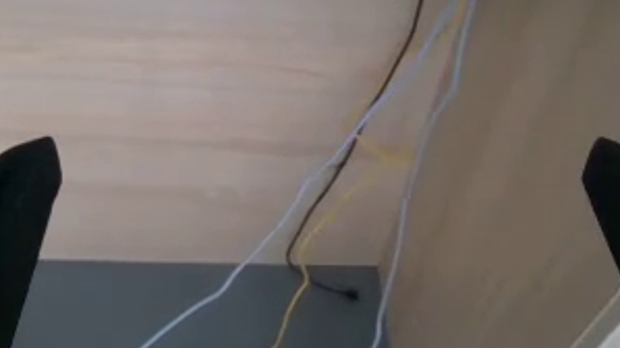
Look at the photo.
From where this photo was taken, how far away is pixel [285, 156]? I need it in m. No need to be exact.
About 1.06 m from the camera.
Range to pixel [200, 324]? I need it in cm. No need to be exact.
Around 117 cm.
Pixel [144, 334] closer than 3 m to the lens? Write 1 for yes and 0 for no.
1
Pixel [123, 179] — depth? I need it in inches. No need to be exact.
About 43 in.
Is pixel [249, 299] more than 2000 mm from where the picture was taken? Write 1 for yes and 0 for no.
0
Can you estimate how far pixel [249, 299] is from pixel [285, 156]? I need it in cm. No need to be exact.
About 29 cm apart.
